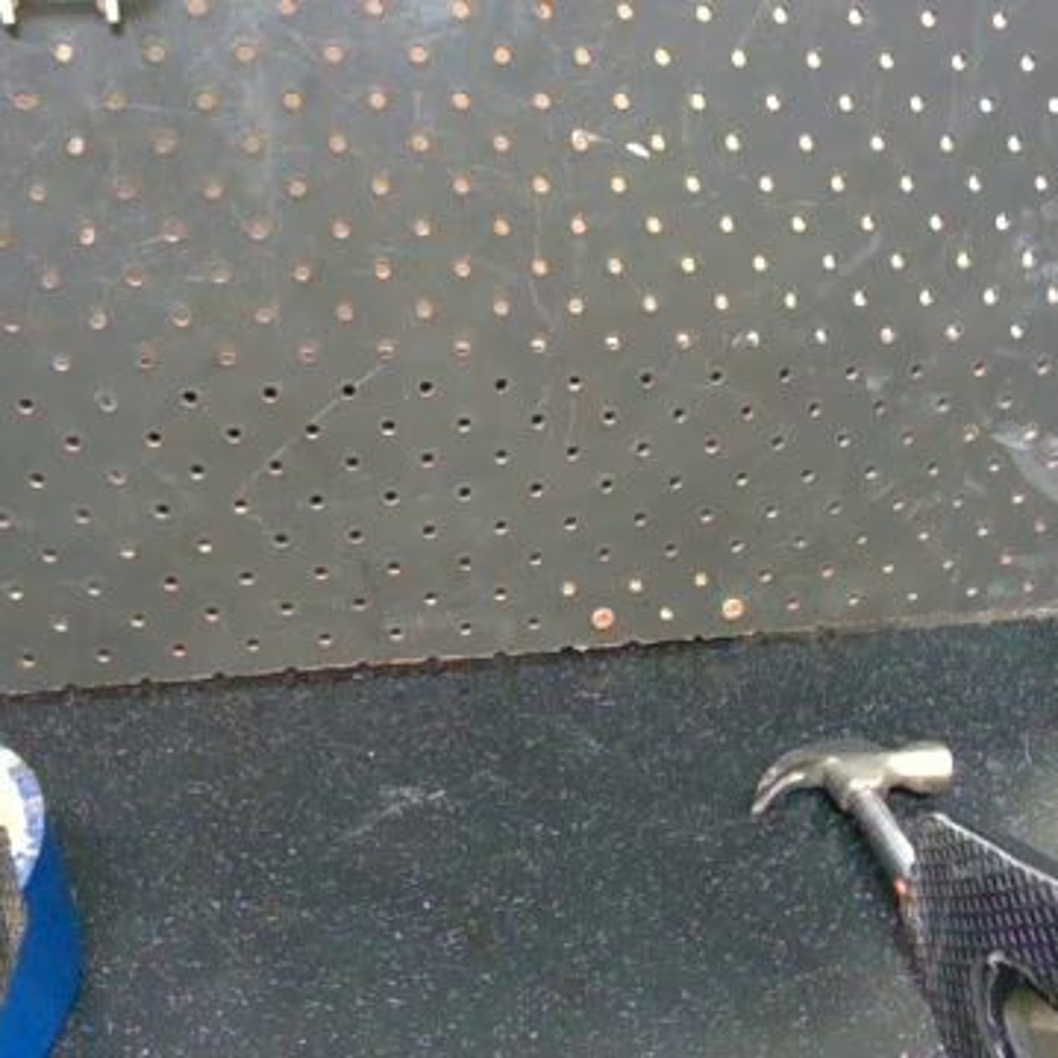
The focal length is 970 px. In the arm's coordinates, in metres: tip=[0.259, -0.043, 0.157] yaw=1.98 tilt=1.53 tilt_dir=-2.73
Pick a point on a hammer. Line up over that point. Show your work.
Hammer: pixel (868, 792)
Spot straight below the gripper: below the image
Error right in the image ≈ 0.123 m
Error up in the image ≈ 0.144 m
Image right, in the arm's axes = (cos(yaw), sin(yaw)) = (cos(1.98), sin(1.98)) = (-0.398, 0.917)
Image up, in the arm's axes = (-sin(yaw), cos(yaw)) = (-0.917, -0.398)
Move = error right × image right + error up × image up = 0.123 × (-0.398, 0.917) + 0.144 × (-0.917, -0.398) = (-0.181, 0.055) m
New position = tip + move = (0.259, -0.043) + (-0.181, 0.055) = (0.078, 0.012) m
Length of the move = √((-0.181)² + 0.055²) = 0.189 m
Lined up before moving (within 0.02 m)? 0.189 ≥ 0.02, so no
